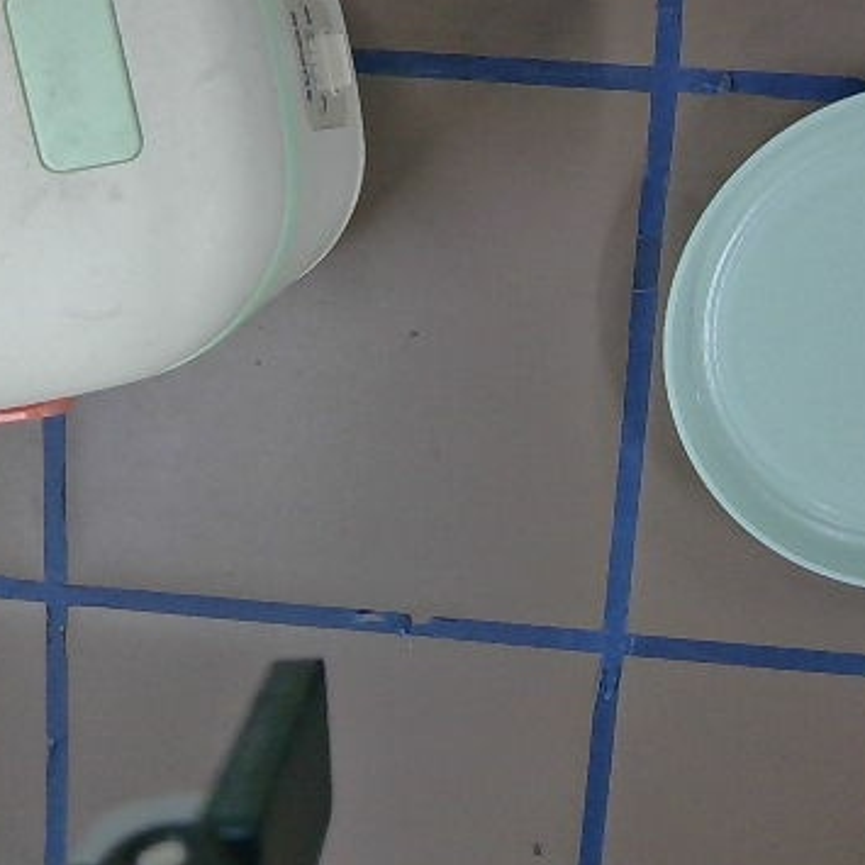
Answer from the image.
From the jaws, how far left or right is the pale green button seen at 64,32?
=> left: 4.8 inches
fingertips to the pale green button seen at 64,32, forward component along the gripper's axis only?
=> 4.8 inches
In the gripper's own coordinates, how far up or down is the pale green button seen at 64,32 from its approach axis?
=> up: 4.3 inches
